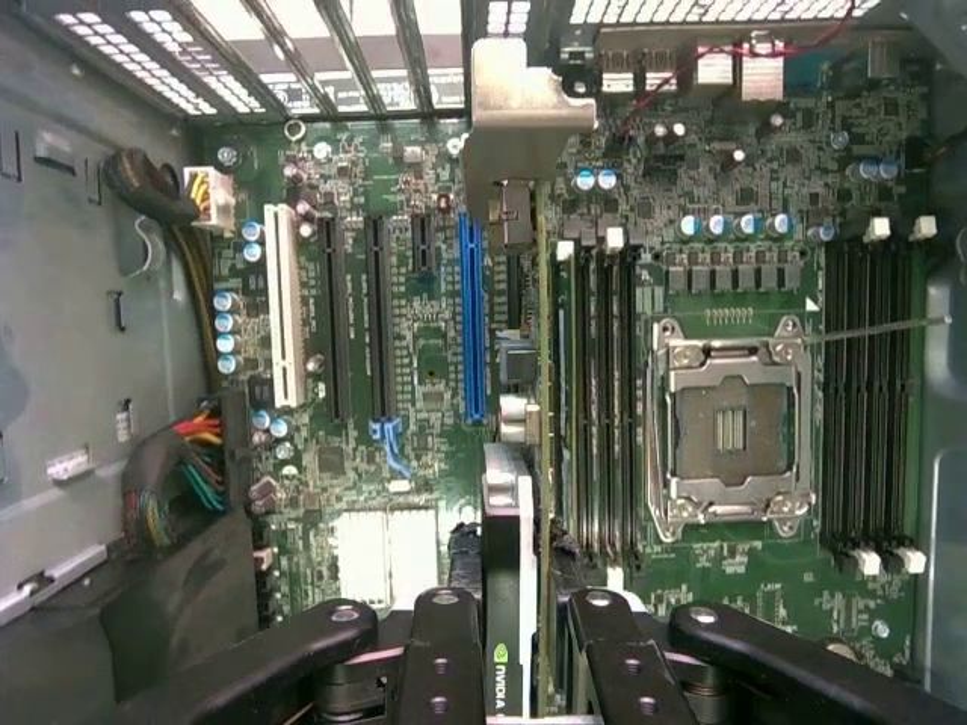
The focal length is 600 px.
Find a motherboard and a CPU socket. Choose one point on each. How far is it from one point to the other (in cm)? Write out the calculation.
Motherboard: pixel (736, 245), depth ≈ 26.5 cm
CPU socket: pixel (730, 401), depth ≈ 26.8 cm
Difference in the image plane ≈ 7.0 cm
Depth difference = 26.8 − 26.5 = 0.3 cm
Straight-line distance = √(difference in the image plane² + depth difference²) = √(7.0² + 0.3²) = 7.0 cm
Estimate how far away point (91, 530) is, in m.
0.188
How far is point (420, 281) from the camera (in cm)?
26.5
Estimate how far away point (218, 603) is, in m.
0.217
